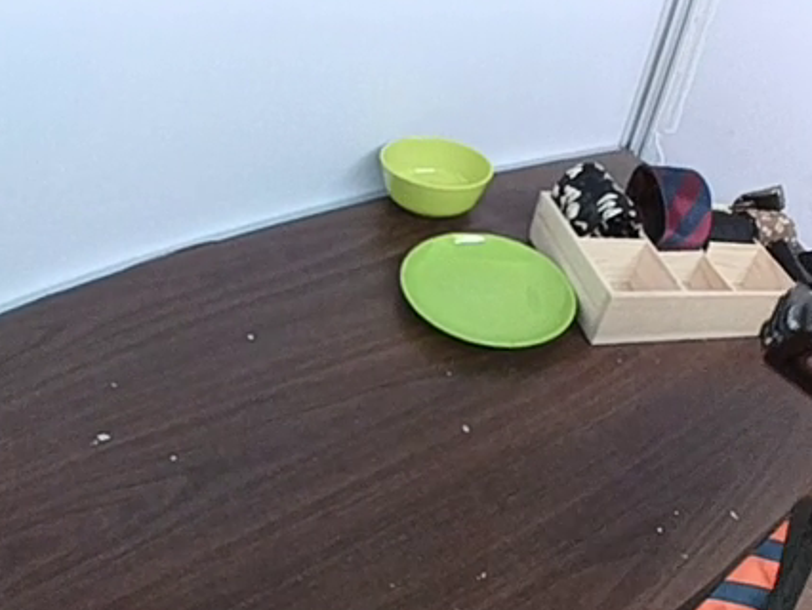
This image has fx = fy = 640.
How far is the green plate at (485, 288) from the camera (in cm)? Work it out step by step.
Actual size ≈ 14.6 cm
Edge pixels: (405, 291), (572, 291)
Apparent size = 572 − 405 = 167 px
Depth = focal length × actual size ÷ apparent size = 640 × 14.6 ÷ 167 = 56.0 cm
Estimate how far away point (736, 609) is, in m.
0.367
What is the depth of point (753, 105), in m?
0.735
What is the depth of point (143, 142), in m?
0.467
